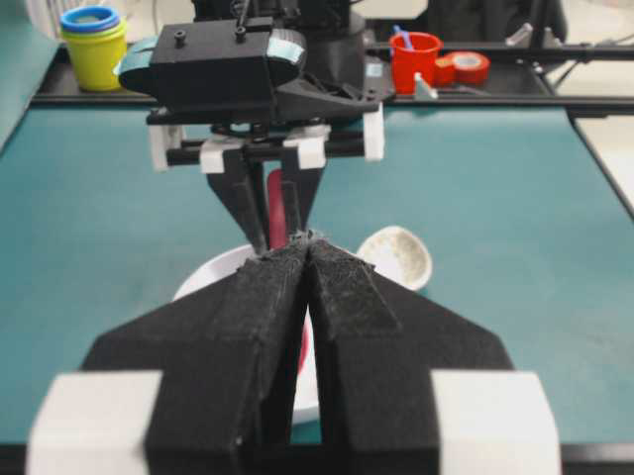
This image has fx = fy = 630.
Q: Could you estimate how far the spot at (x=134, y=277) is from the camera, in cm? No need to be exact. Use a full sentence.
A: The estimated depth of the spot at (x=134, y=277) from the camera is 51 cm.
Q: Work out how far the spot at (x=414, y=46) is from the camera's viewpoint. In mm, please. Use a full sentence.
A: Measured from the camera, the spot at (x=414, y=46) is 786 mm away.
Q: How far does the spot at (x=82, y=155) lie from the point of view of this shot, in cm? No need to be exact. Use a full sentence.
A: The camera is separated from the spot at (x=82, y=155) by 65 cm.
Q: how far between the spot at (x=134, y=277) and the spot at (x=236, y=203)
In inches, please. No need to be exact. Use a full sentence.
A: A string stretched from the spot at (x=134, y=277) to the spot at (x=236, y=203) would measure 7 in.
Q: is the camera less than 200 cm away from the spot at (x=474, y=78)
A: Yes
